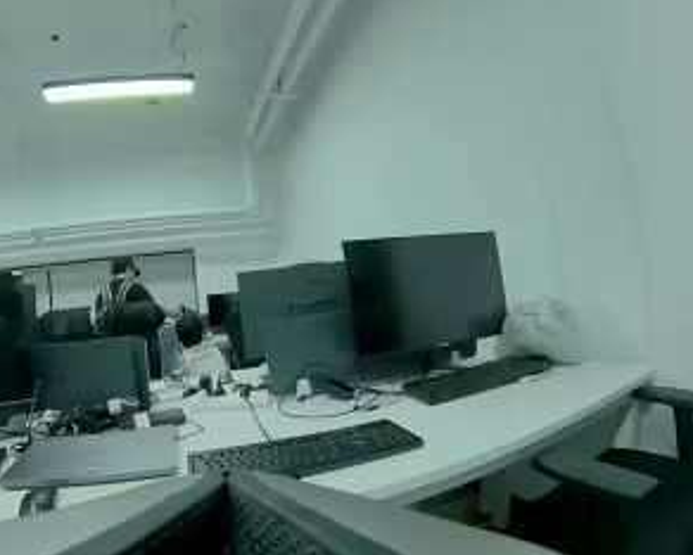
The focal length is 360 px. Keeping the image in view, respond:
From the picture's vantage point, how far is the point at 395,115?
84.96 inches

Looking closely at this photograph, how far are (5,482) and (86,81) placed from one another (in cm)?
278.8

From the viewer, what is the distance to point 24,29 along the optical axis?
177.9 cm

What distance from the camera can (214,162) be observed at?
3561 millimetres

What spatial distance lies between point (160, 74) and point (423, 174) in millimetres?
2064

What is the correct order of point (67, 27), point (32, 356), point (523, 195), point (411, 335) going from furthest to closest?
1. point (67, 27)
2. point (523, 195)
3. point (411, 335)
4. point (32, 356)

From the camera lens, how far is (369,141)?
95.64 inches

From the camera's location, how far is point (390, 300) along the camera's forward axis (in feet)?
3.741

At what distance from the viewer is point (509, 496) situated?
1.394 meters

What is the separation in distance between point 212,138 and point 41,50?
6.266ft

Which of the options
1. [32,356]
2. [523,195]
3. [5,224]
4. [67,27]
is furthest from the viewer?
[5,224]

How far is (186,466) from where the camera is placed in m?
0.600

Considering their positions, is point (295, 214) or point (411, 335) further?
point (295, 214)

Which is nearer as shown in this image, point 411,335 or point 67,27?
point 411,335

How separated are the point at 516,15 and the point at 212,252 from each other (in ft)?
11.322

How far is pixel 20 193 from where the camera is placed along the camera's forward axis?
257.3cm

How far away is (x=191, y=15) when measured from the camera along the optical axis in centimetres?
240.1

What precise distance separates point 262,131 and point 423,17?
2.170 meters

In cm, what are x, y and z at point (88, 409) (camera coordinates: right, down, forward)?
(-66.8, 36.4, 75.2)

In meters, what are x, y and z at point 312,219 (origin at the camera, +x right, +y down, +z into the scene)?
(-0.302, -0.535, 3.305)

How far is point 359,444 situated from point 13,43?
3.718 meters

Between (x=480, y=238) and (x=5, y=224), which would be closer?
(x=480, y=238)

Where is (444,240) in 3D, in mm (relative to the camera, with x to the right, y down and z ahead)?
(333, -123, 1257)
